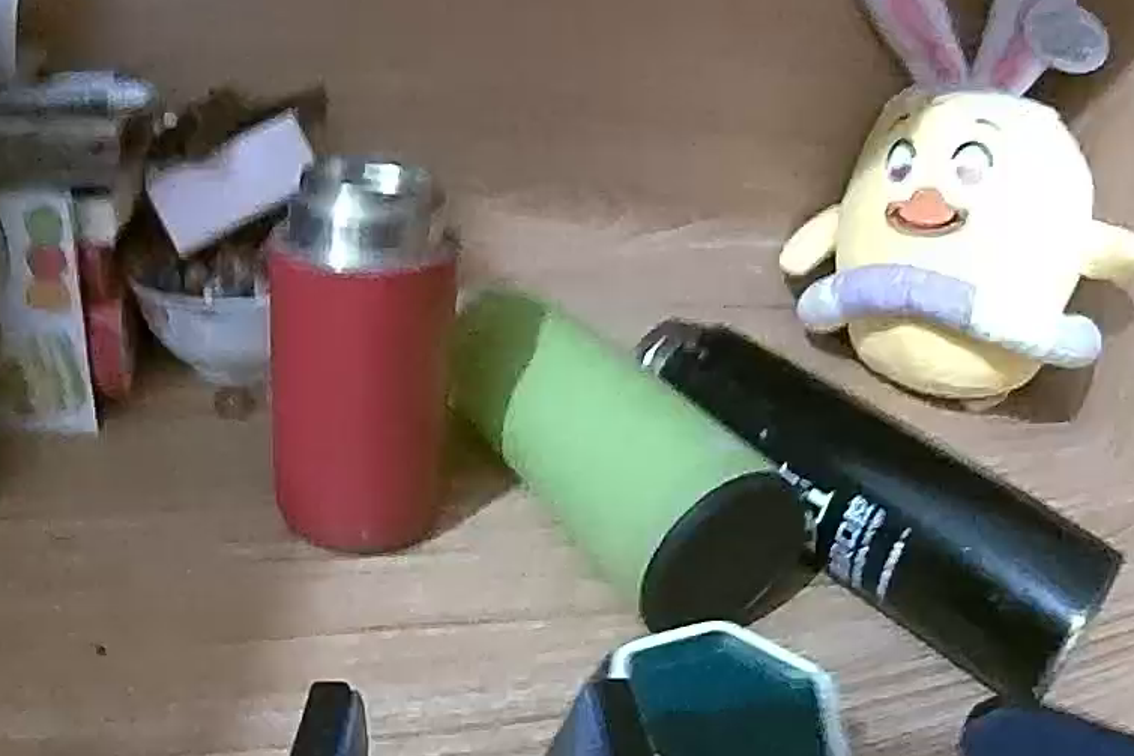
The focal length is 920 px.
Q1. With the gripper opened to 100 mm, will the red flask at pixel [358, 254] fit between the fingers?
Options: Yes | No
A1. Yes

Q2. Length of the red flask at pixel [358, 254] (longest side)?
Options: 133 mm | 204 mm
A2. 133 mm

Q3. Please tell me the depth of the red flask at pixel [358, 254] as seen from the camera.
Options: 558 mm | 805 mm | 268 mm | 387 mm
A3. 268 mm

